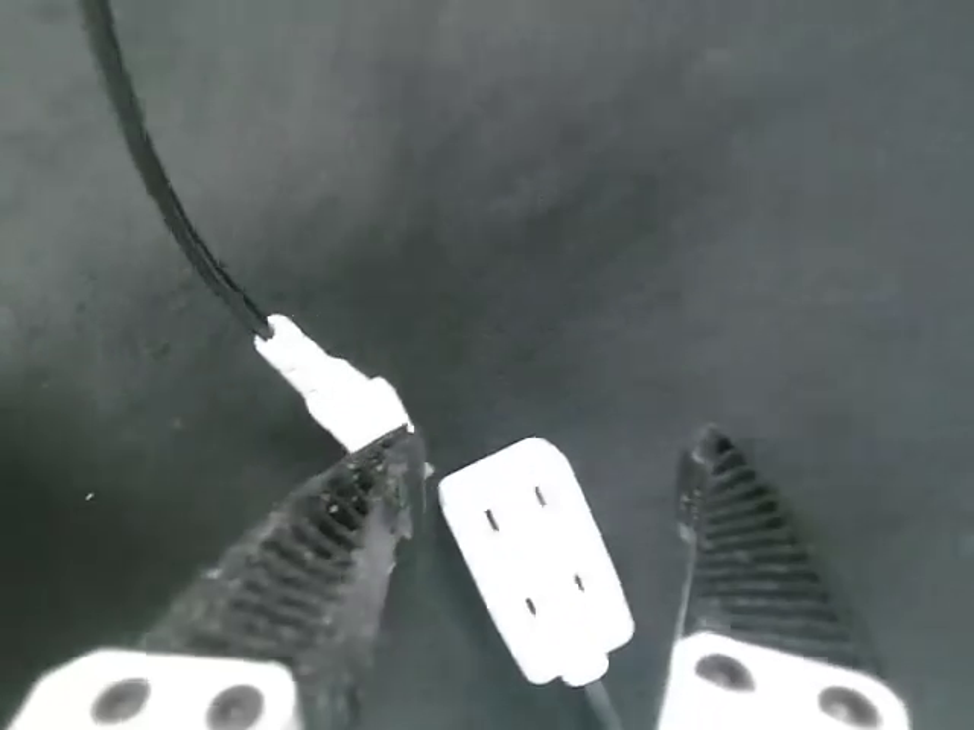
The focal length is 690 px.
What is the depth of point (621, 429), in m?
0.18
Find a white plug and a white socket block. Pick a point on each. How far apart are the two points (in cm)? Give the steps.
White plug: pixel (335, 388), depth ≈ 16.0 cm
White socket block: pixel (534, 557), depth ≈ 16.8 cm
Difference across the image ≈ 6.3 cm
Depth difference = 16.8 - 16.0 = 0.8 cm
Distance = √(difference across the image² + depth difference²) = √(6.3² + 0.8²) = 6.4 cm
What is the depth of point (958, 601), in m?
0.18
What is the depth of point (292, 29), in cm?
17.3
